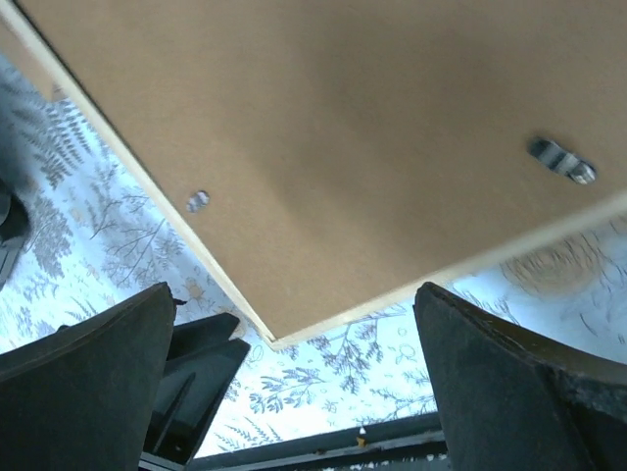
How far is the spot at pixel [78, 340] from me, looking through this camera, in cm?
Around 8.9 cm.
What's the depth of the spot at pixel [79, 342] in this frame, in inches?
Around 3.4 in.
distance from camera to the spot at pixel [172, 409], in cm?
Around 24.1 cm.
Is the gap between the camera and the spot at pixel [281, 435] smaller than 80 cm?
Yes.
